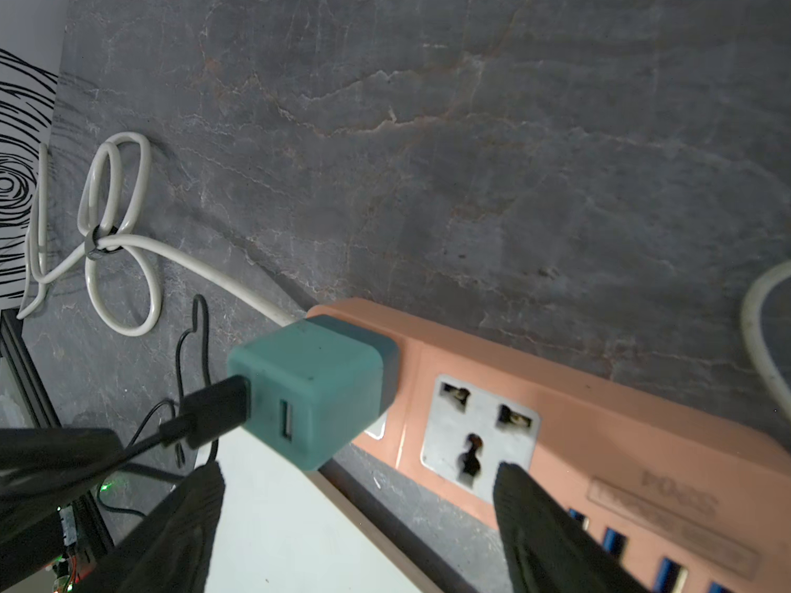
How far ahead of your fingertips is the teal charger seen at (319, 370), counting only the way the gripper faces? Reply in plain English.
The fingertips would draw even with the teal charger seen at (319, 370) after a forward move of 2.1 centimetres.
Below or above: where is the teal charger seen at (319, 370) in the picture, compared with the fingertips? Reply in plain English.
The teal charger seen at (319, 370) appears above the fingertips in the picture.
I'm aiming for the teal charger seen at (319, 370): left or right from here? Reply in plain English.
To line up with the teal charger seen at (319, 370), the gripper must shift left.
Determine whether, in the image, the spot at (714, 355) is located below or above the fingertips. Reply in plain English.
In the image, the spot at (714, 355) is above the fingertips.
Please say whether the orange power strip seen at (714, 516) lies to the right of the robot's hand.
Yes
